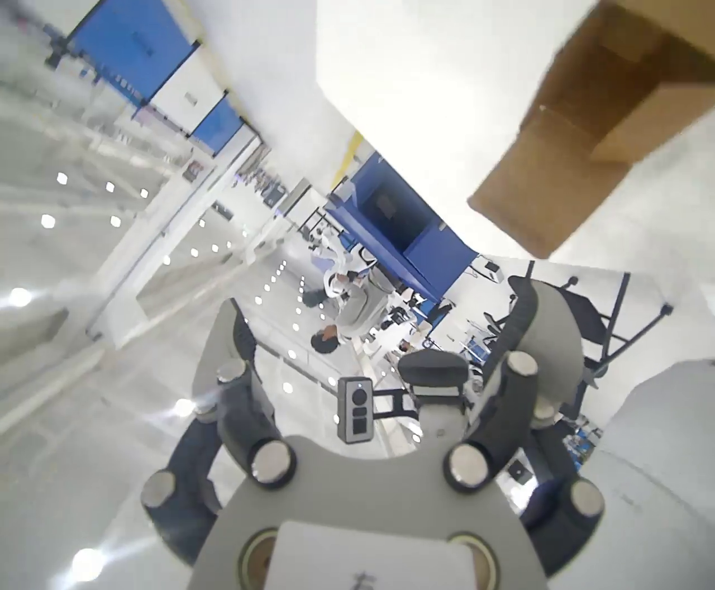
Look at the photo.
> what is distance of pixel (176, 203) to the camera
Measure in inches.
182.6 inches
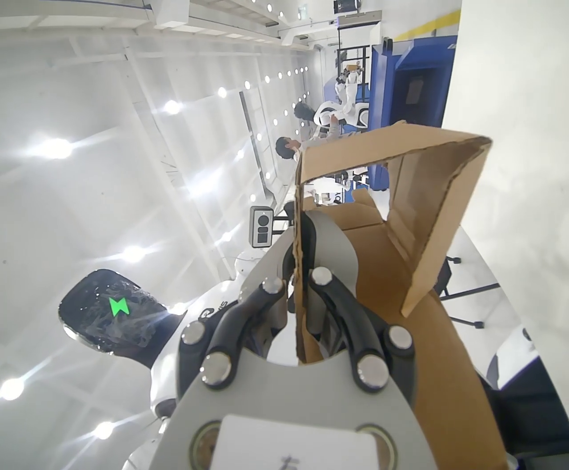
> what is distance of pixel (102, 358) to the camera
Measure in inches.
106.6 inches
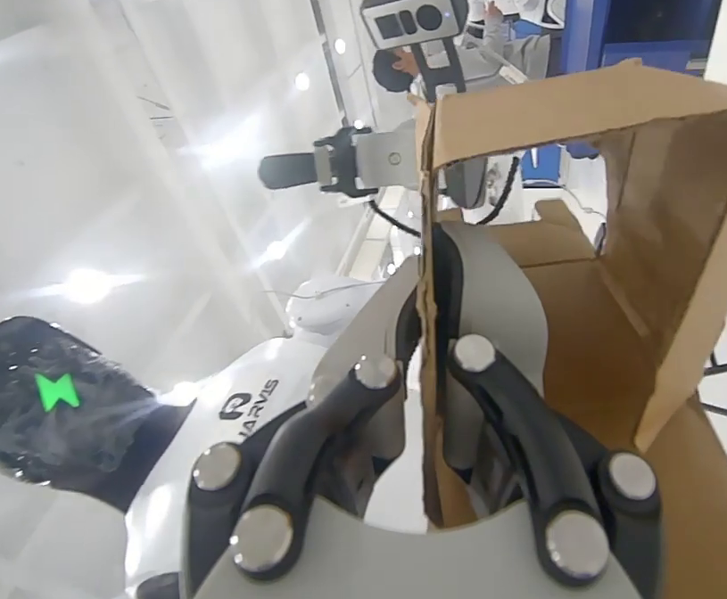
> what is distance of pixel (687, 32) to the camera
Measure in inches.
33.2 inches
